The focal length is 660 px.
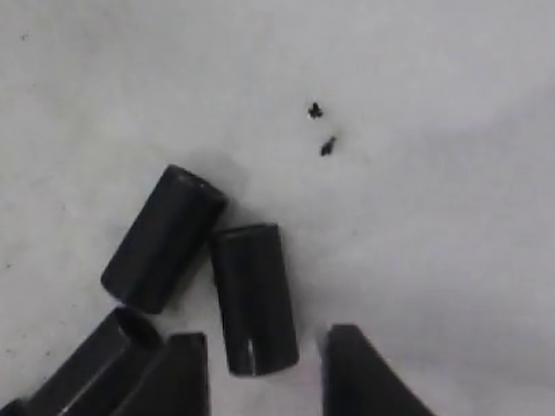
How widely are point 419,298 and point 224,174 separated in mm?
58

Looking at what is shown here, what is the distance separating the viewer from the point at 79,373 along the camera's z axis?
164mm

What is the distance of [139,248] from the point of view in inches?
6.32

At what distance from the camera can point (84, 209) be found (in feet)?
0.551

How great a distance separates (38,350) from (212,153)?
68 mm

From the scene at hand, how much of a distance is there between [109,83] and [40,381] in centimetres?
7.9

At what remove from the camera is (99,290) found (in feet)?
0.560

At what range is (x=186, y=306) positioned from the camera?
0.561ft

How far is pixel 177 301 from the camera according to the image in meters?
0.171

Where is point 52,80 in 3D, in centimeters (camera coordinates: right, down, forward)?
(-5.7, -3.2, 16.4)

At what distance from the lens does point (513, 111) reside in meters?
0.164

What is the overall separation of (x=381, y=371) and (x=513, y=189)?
0.086 meters

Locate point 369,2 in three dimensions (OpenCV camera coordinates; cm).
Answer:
(2.3, -5.0, 16.2)

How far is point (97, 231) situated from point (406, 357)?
8.5 cm

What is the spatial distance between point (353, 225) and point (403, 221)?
13 mm

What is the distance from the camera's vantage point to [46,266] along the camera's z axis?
17.0 cm

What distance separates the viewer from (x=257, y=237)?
0.160 m

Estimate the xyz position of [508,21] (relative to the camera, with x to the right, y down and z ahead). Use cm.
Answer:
(5.6, -4.5, 16.2)
